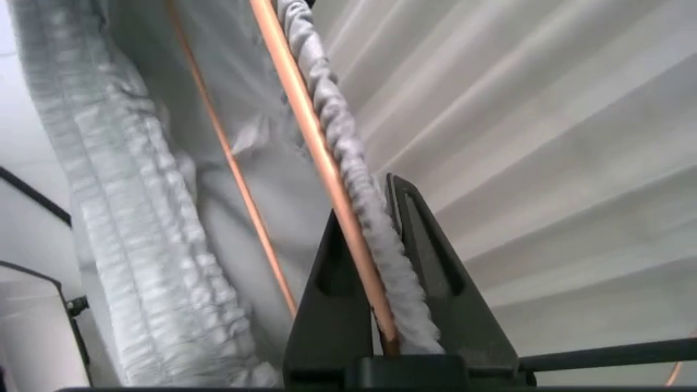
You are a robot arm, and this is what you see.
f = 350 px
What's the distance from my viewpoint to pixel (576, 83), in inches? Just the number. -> 35.2
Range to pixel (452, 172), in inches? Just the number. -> 47.9
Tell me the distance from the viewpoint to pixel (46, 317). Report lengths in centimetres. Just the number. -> 63.8
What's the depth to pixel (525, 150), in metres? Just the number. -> 1.017
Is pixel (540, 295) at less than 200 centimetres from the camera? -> yes
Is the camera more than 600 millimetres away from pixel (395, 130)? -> yes
